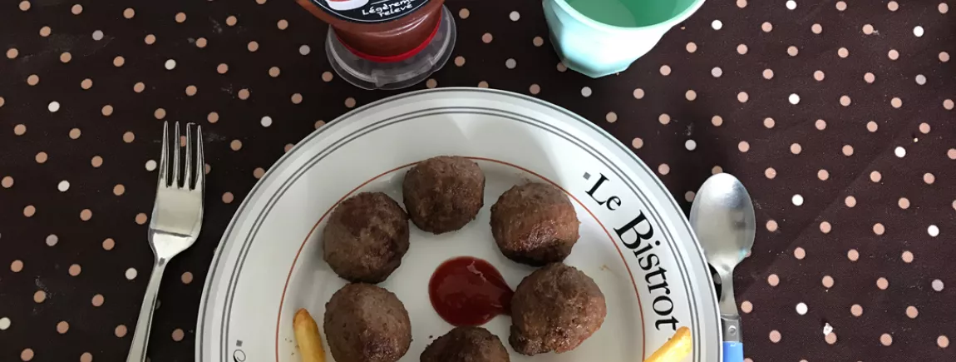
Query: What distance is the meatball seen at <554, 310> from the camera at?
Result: 35.0 centimeters
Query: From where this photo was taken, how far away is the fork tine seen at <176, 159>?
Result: 38.3 centimeters
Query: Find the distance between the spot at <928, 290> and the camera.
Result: 38.8 centimeters
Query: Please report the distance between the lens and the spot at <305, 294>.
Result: 37.7 centimeters
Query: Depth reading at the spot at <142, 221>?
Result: 38.6 centimeters
